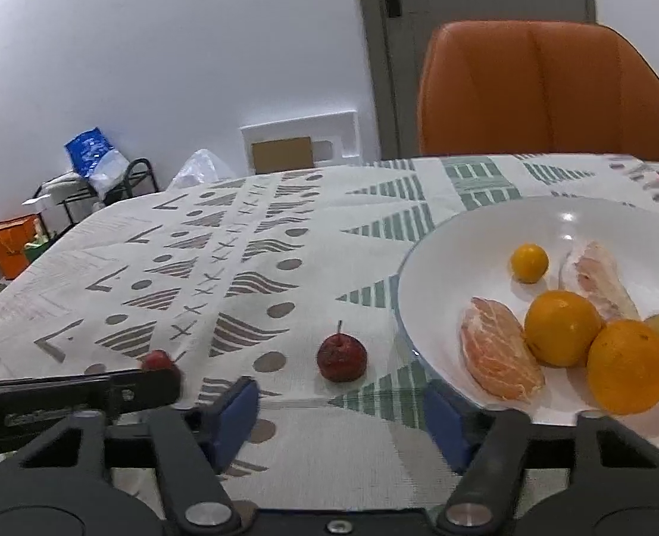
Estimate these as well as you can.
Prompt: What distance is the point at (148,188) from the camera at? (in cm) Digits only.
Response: 186.6

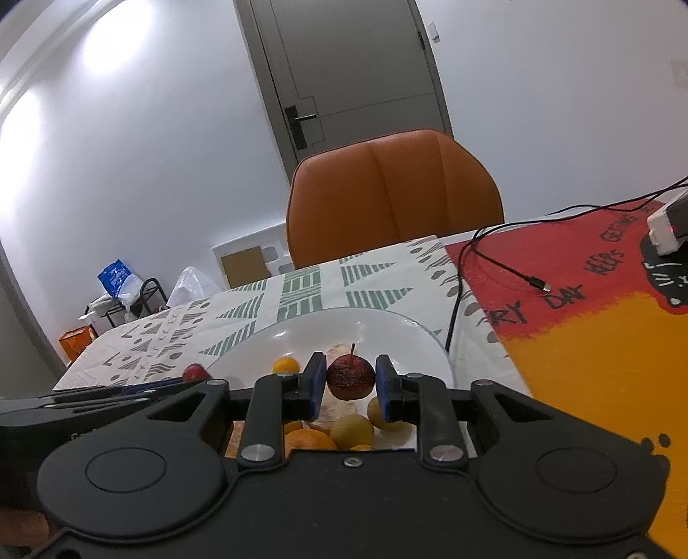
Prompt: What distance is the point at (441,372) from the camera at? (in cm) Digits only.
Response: 19.0

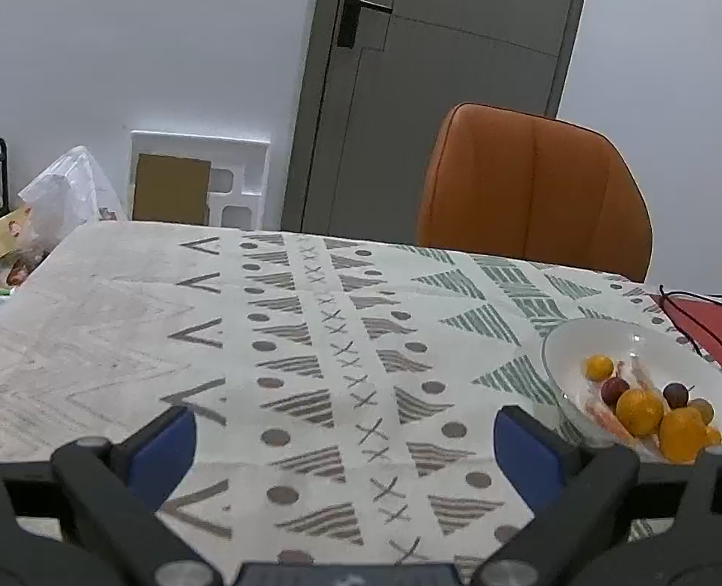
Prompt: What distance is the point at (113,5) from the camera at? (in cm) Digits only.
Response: 143.9

